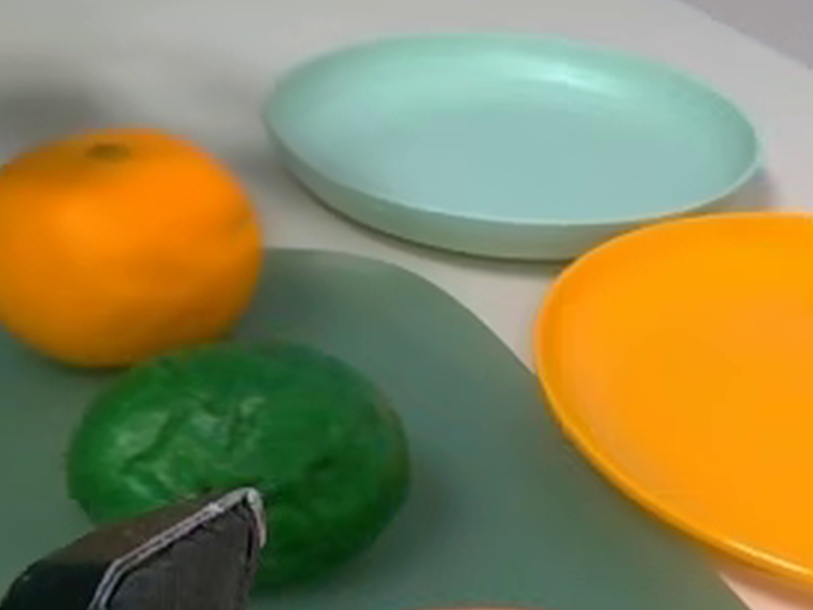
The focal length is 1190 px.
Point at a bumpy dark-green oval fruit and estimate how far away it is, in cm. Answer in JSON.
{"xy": [279, 420], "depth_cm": 25.4}
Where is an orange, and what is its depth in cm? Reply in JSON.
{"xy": [112, 240], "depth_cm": 30.2}
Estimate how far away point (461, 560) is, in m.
0.279
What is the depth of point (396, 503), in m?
0.269
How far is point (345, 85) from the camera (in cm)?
52.0
